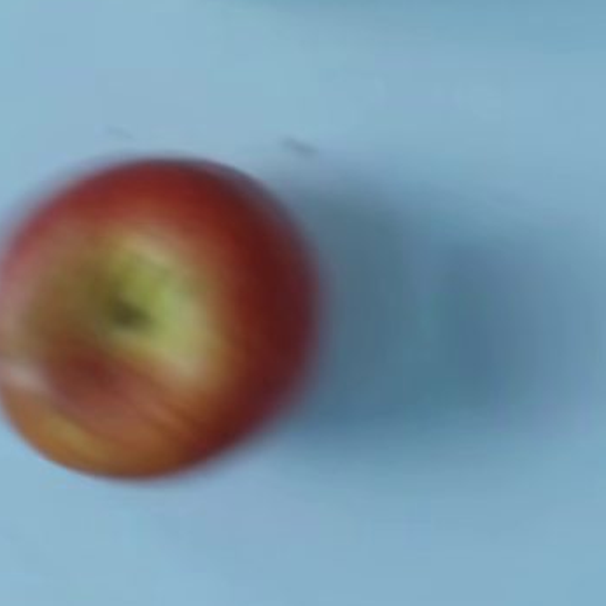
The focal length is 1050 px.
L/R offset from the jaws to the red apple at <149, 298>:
Left 3.8 centimeters.
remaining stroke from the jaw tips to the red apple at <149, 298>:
10.0 centimeters.
